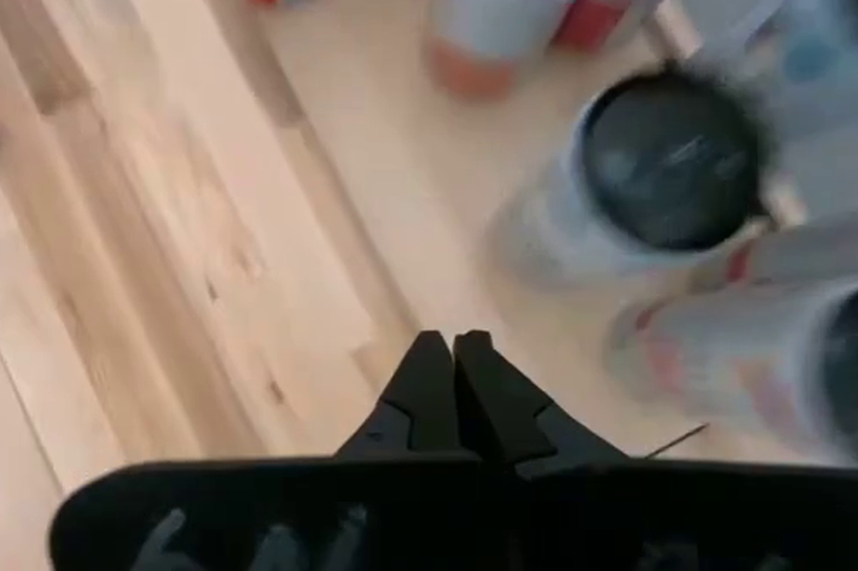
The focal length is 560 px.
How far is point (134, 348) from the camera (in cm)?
35.3
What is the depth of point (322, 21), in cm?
32.1
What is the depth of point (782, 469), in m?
0.037
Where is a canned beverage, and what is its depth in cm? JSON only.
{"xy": [805, 360], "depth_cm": 14.8}
